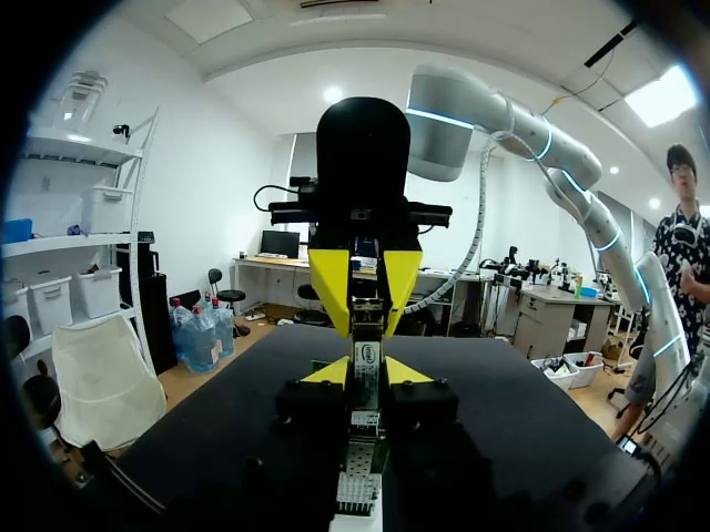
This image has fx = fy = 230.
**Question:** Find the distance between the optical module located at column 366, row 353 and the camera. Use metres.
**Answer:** approximately 0.11 metres

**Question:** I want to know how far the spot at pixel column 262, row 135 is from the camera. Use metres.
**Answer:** approximately 2.55 metres

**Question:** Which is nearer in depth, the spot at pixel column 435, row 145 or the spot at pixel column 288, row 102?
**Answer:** the spot at pixel column 435, row 145

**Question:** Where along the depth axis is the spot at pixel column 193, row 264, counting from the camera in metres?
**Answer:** approximately 1.85 metres

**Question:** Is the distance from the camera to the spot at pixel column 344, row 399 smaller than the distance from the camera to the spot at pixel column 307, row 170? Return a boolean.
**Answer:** true

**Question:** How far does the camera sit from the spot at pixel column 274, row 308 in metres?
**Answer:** approximately 3.06 metres

